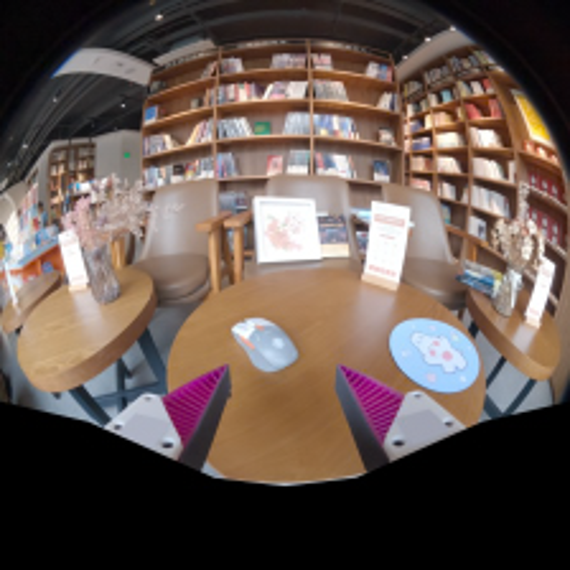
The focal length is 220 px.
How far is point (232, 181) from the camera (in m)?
2.024
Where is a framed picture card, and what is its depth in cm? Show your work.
Position in the image: (286, 227)
Endpoints: (255, 229), (316, 229)
Span in pixels = 316 − 255 = 61 px
Real span ≈ 27.7 cm
Depth = focal length × real span / span in pixels = 220 × 27.7 / 61 = 99.9 cm
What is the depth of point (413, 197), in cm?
106.8
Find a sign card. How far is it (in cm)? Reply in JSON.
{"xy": [388, 222], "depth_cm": 49.8}
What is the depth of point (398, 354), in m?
0.326
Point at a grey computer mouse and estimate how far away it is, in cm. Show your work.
Position in the image: (265, 344)
Endpoints: (247, 355), (280, 331)
Span in pixels = √((280 − 247)² + (355 − 331)²) = 41 px
Real span ≈ 6.3 cm
Depth = focal length × real span / span in pixels = 220 × 6.3 / 41 = 33.8 cm
